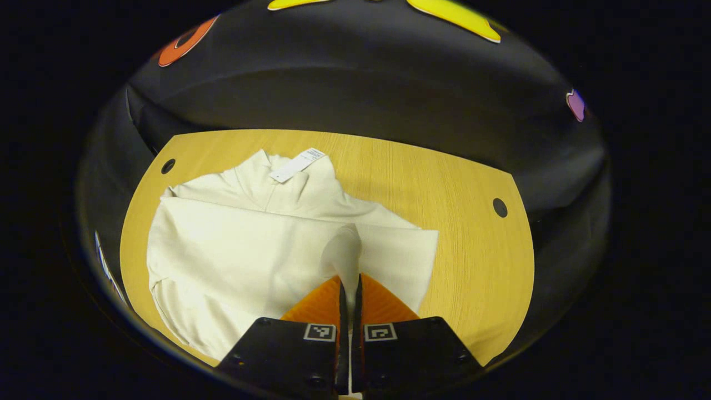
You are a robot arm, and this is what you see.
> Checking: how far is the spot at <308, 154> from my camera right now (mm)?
Around 318 millimetres.
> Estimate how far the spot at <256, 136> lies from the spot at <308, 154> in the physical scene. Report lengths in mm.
Best guess: 158 millimetres.
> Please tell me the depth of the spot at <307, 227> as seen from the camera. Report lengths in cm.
About 20.4 centimetres.
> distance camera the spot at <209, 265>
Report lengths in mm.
Depth: 165 millimetres.
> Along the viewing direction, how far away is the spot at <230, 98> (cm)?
That's 22.1 centimetres.
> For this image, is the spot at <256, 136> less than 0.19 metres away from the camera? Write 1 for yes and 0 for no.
0
